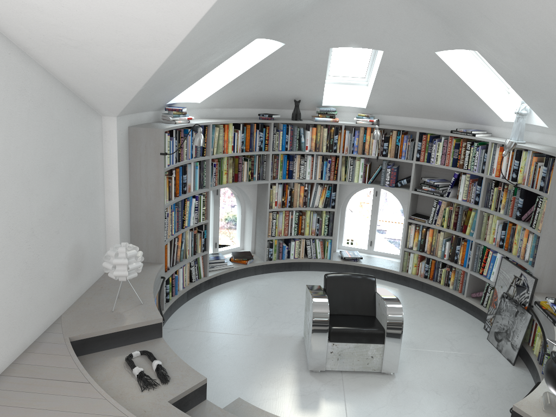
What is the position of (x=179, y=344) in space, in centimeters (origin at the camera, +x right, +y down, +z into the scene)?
(-96, 147, 471)

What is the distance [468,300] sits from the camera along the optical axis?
5.68m

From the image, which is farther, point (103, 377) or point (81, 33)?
point (103, 377)

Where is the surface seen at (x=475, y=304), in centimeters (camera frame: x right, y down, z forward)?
(229, 129, 559)

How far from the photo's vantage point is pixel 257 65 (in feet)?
16.8

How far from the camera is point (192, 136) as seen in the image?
17.3 feet

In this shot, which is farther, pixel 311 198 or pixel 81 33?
pixel 311 198

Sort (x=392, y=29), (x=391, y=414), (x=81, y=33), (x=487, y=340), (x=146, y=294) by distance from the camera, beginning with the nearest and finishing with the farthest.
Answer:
(x=81, y=33)
(x=391, y=414)
(x=146, y=294)
(x=392, y=29)
(x=487, y=340)

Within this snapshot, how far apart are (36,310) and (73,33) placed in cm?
193

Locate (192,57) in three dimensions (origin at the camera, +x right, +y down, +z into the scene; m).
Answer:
(-0.62, -0.99, 3.49)

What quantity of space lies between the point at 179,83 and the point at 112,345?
92.4 inches

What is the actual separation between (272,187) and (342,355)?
254 cm

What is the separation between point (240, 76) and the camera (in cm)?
523

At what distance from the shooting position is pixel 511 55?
12.4 feet

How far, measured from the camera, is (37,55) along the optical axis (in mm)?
3087

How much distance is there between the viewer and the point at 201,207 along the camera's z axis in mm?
5541

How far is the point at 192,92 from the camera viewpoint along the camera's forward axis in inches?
212

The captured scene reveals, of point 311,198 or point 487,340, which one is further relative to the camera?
point 311,198

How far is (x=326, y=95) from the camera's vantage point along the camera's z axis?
630 cm

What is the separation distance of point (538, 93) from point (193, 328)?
3977mm

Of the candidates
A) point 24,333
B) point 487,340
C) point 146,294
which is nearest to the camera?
point 24,333

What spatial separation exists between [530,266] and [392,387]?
188 centimetres

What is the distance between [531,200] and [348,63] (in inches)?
572
